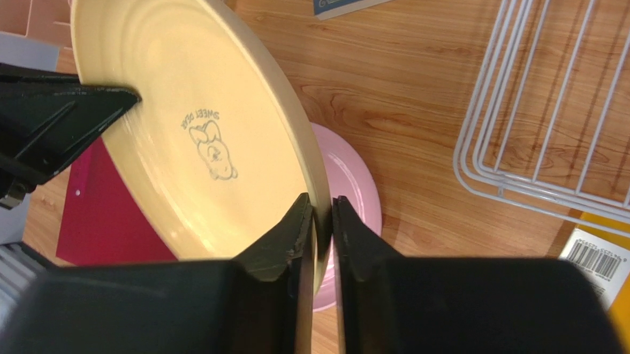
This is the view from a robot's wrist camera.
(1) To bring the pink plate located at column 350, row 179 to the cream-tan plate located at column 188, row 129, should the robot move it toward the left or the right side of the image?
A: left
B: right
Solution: A
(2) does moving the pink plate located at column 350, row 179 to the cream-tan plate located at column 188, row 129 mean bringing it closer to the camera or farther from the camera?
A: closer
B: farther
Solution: A
